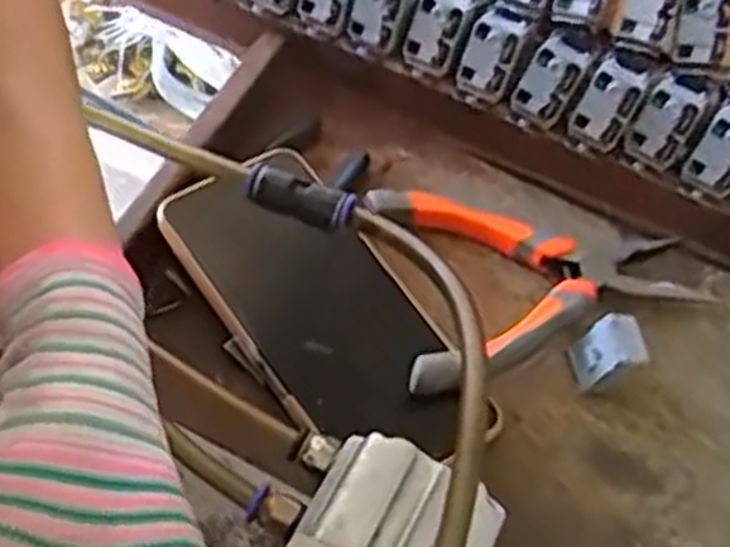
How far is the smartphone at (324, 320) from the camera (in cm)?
41.1
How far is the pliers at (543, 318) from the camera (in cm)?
42.8
